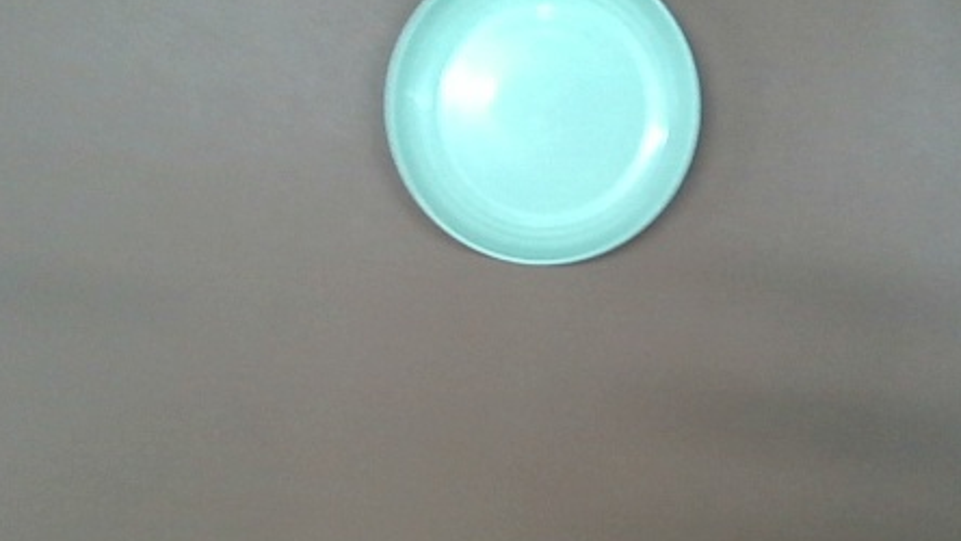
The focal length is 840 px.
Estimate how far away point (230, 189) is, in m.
0.57
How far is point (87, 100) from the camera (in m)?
0.56
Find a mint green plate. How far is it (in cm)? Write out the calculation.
Position in the image: (544, 89)
Edge pixels: (386, 106), (698, 106)
Size in pixels = 698 − 386 = 312 px
Real size ≈ 20.0 cm
Distance from the camera = focal length × real size ÷ size in pixels = 840 × 20.0 ÷ 312 = 53.8 cm
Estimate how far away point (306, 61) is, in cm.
55.9
